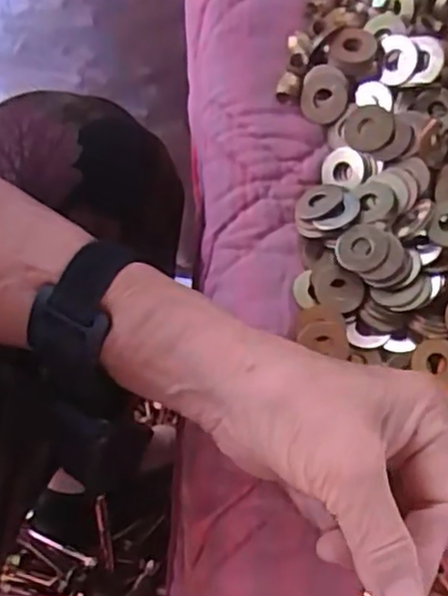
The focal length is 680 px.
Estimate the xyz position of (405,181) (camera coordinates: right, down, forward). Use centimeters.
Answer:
(9.1, -5.7, 34.9)

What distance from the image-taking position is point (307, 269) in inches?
13.61

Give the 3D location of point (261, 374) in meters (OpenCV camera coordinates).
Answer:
(0.014, 0.029, 0.249)

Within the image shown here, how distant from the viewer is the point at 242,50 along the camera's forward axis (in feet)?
1.268

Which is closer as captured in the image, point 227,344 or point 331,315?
point 227,344

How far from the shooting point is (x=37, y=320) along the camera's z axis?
28.8 cm

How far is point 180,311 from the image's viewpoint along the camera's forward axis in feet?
0.898

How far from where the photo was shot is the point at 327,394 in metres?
0.243

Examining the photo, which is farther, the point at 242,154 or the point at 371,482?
the point at 242,154

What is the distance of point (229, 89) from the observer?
37.9 centimetres

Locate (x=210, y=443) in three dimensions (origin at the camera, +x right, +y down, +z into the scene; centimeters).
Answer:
(-0.7, 7.4, 33.7)

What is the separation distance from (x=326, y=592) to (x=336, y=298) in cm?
14.0

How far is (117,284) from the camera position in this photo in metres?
0.280

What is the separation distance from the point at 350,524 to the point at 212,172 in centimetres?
21.1

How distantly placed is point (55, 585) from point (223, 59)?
1.651ft

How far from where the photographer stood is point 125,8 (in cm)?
64.9

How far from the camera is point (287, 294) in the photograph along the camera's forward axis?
34.3 cm

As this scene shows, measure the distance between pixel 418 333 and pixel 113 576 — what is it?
48.2 cm

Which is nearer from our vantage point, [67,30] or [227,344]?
[227,344]

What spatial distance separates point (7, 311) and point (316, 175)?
17.5 centimetres

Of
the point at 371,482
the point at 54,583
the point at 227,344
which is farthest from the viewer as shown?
the point at 54,583

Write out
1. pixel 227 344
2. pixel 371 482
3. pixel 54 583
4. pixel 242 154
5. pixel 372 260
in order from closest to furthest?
pixel 371 482 < pixel 227 344 < pixel 372 260 < pixel 242 154 < pixel 54 583

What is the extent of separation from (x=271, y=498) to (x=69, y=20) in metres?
0.501
